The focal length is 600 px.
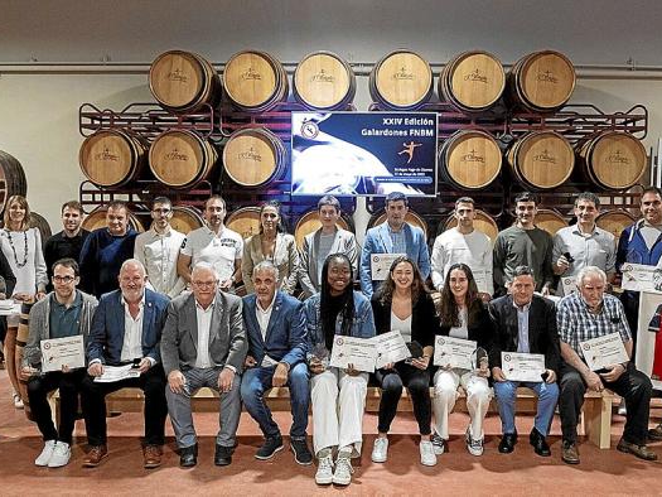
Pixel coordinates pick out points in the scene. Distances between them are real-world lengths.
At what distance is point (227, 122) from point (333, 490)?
13.7 ft

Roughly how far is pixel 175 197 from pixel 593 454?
426 cm

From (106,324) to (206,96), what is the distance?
2.77m

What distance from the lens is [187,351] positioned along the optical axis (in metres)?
3.75

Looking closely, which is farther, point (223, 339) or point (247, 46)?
point (247, 46)

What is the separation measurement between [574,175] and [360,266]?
260 centimetres

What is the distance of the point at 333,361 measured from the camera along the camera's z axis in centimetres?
367

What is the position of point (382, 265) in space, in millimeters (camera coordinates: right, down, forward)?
(396, 130, 4602)

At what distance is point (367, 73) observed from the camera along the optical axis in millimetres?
6669

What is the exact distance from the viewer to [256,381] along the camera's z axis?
3676mm

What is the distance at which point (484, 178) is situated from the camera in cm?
560

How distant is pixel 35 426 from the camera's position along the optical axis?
4.38 meters

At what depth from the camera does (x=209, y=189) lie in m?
5.90

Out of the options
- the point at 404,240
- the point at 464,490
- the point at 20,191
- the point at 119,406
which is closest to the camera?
the point at 464,490

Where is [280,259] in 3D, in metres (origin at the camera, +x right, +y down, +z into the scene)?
(-0.40, 0.08, 4.74)

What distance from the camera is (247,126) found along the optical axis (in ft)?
19.0

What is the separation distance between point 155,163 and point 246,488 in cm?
341

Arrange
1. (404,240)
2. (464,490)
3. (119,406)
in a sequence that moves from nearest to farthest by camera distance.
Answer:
(464,490) → (119,406) → (404,240)

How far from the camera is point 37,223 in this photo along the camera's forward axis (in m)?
6.58

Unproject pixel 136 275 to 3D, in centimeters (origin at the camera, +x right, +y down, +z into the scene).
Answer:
(-118, 17, 370)

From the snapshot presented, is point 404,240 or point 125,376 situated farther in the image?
point 404,240

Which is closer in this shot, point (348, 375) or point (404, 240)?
point (348, 375)

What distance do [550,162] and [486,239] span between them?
4.26ft
